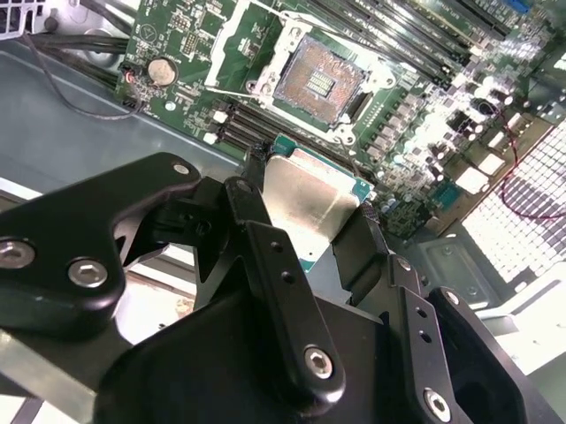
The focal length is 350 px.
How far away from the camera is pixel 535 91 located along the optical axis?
27.8 cm

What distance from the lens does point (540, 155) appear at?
0.261 metres

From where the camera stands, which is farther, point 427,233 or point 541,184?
point 427,233

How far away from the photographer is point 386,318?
99 millimetres

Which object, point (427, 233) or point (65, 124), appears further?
point (427, 233)

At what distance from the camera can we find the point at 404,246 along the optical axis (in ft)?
1.086

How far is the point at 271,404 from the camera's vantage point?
61mm

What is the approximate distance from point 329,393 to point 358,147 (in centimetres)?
27.0

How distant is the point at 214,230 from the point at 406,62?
0.758 feet

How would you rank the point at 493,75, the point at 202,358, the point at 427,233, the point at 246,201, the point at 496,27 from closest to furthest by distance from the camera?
the point at 202,358 < the point at 246,201 < the point at 496,27 < the point at 493,75 < the point at 427,233

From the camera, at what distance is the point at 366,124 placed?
29.6cm

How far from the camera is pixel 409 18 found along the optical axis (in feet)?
0.826

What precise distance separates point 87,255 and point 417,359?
0.073 m

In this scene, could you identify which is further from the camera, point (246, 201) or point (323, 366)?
point (246, 201)

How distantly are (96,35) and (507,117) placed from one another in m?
0.334

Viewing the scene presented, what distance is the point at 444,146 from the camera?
306 mm

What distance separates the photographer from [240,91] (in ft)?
0.927

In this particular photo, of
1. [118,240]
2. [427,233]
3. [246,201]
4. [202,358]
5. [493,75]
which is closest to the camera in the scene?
[202,358]

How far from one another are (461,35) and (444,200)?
0.141m

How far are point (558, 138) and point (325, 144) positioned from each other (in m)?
0.173

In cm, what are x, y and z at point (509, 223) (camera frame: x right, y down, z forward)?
(17.2, 1.0, 26.2)

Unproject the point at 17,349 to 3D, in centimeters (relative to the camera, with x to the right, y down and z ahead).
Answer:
(-4.3, 2.3, 5.7)

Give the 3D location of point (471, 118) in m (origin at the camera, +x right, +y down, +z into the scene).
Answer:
(0.158, -0.075, 0.289)
